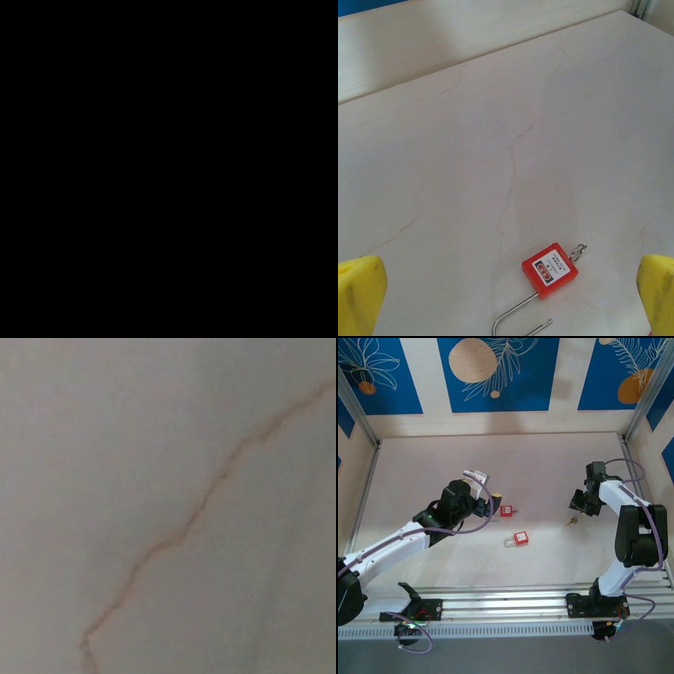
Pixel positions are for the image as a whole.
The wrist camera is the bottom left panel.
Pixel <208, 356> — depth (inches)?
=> The distance from the camera to pixel <208, 356> is 4.3 in.
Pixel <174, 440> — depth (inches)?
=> The distance from the camera to pixel <174, 440> is 4.4 in.
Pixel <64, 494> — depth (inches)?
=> The distance from the camera to pixel <64, 494> is 4.6 in.
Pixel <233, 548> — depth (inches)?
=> The distance from the camera to pixel <233, 548> is 4.5 in.
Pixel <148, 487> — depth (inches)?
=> The distance from the camera to pixel <148, 487> is 4.5 in.
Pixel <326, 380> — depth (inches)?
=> The distance from the camera to pixel <326, 380> is 4.3 in.
